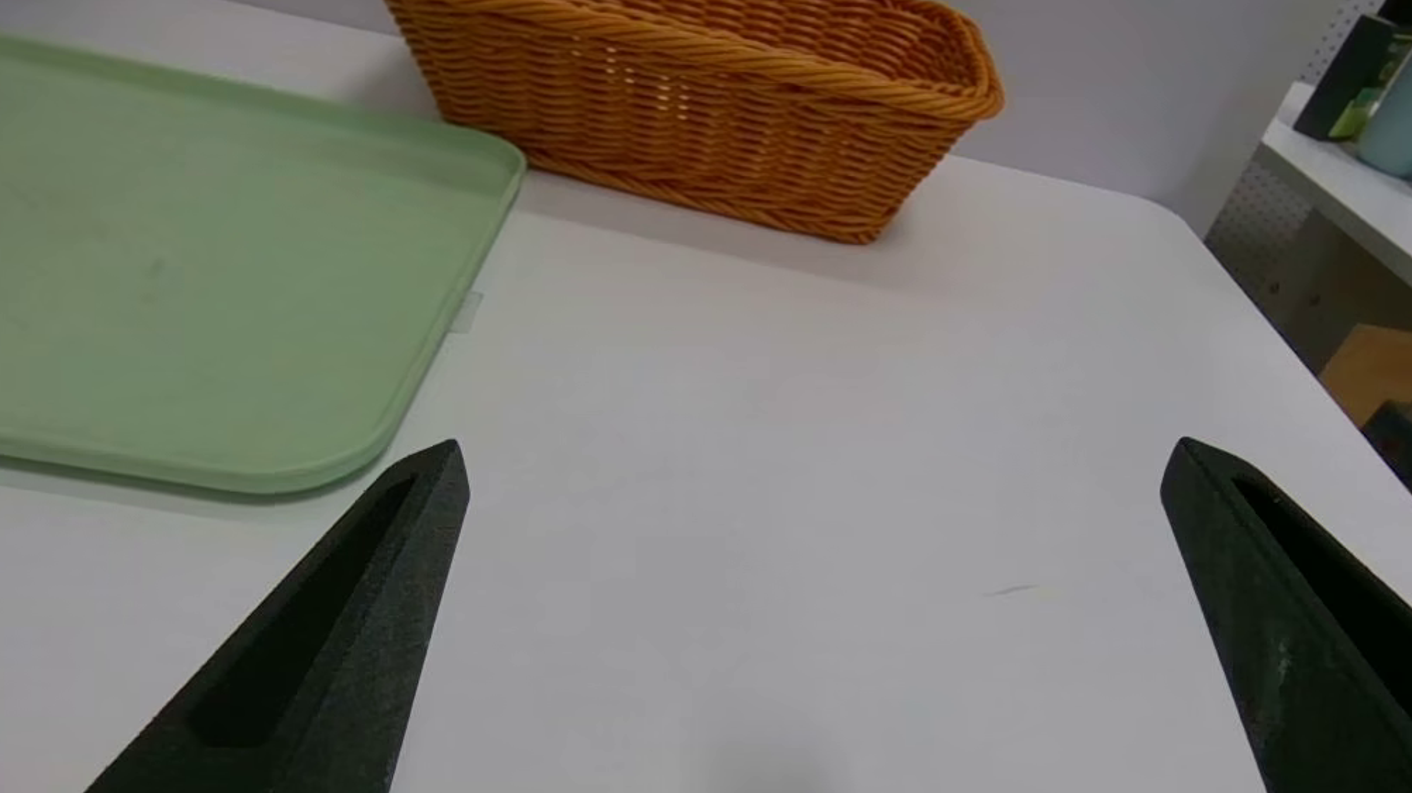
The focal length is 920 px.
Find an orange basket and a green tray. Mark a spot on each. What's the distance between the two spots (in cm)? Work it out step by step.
Orange basket: pixel (765, 110), depth ~ 40.2 cm
Green tray: pixel (152, 254), depth ~ 33.1 cm
Offset across the image ~ 24.1 cm
Depth offset = 40.2 - 33.1 = 7.1 cm
Distance = sqrt(offset across the image**2 + depth offset**2) = sqrt(24.1**2 + 7.1**2) = 25.1 cm
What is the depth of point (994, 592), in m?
0.287
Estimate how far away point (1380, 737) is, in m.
0.075
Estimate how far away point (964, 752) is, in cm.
23.8
